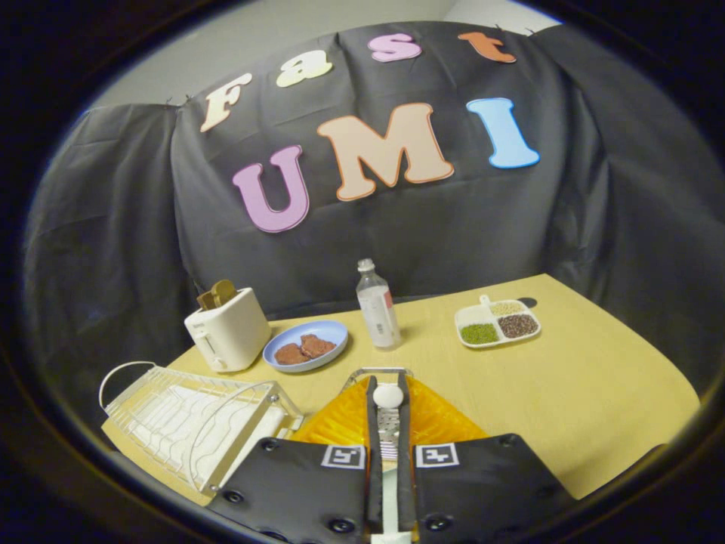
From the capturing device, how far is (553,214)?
0.573 m

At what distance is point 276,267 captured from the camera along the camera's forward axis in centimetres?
85.2

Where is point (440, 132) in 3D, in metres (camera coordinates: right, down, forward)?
(0.225, -0.497, 0.620)

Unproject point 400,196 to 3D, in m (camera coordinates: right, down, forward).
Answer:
(0.109, -0.261, 0.702)

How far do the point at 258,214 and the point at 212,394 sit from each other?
67.0 centimetres

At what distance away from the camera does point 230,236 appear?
2.799ft

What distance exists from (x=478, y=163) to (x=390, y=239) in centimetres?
38.6

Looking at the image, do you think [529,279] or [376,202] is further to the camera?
[376,202]

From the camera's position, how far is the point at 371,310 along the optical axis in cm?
44.7

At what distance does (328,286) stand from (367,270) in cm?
41.5

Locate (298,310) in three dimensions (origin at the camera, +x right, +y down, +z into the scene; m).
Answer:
(-0.238, 0.159, 0.885)

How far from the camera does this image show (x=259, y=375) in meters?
0.484

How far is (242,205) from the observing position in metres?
0.810

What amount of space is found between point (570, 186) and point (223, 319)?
1.069m

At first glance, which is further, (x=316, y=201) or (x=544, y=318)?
(x=316, y=201)

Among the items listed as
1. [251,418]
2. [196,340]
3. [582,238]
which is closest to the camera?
[251,418]

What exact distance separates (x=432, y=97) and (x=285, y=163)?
55.1cm

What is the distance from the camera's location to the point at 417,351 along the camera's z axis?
437 mm

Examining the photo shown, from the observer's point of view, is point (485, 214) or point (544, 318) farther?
point (485, 214)

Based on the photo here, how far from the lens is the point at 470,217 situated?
66.3 centimetres

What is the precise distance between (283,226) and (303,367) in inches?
21.71

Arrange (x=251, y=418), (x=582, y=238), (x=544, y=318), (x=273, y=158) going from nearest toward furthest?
(x=251, y=418) < (x=544, y=318) < (x=582, y=238) < (x=273, y=158)

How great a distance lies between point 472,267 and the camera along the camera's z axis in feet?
2.308
